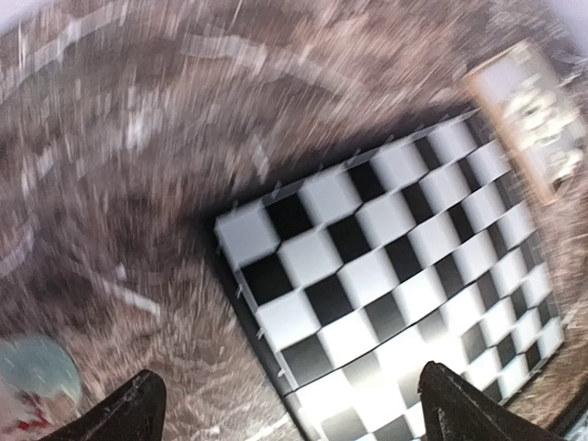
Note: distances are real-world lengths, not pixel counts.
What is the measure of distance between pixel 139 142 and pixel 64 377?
0.189m

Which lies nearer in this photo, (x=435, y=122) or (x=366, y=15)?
(x=435, y=122)

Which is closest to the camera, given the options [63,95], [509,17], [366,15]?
[63,95]

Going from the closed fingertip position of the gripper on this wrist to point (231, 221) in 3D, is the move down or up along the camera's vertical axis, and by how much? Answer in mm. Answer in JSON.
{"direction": "up", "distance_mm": 54}

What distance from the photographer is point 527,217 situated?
0.775 ft

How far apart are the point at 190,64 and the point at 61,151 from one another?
0.440ft

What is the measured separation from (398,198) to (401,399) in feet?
0.496

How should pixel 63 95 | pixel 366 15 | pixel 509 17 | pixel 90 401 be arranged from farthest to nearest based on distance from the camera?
pixel 509 17
pixel 366 15
pixel 63 95
pixel 90 401

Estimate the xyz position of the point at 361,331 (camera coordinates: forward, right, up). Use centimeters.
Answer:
(20.5, 5.2, -7.5)

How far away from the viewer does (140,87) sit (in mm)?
232

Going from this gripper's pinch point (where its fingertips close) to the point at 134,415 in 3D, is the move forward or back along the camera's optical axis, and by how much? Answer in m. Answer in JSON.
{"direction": "back", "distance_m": 0.023}

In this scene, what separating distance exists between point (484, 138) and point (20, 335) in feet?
1.455

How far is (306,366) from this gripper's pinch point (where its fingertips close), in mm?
115

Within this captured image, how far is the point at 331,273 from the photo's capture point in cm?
20.9

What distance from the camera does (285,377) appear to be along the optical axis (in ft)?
0.643

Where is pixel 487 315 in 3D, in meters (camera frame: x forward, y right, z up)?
(0.217, 0.167, -0.078)

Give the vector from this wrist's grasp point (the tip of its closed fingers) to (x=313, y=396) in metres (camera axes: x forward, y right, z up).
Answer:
(0.103, 0.017, -0.067)

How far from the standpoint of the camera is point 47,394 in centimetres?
14.2

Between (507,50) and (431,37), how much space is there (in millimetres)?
109

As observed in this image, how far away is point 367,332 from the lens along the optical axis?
0.674 feet

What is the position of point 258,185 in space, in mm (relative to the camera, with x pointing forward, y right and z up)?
(214, -19, 25)

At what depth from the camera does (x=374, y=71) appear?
0.257 meters

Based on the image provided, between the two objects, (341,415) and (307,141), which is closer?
(341,415)

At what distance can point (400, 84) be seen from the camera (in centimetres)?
25.8

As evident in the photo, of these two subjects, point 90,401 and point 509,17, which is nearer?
point 90,401

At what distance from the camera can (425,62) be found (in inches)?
10.51

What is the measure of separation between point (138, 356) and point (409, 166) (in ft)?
0.819
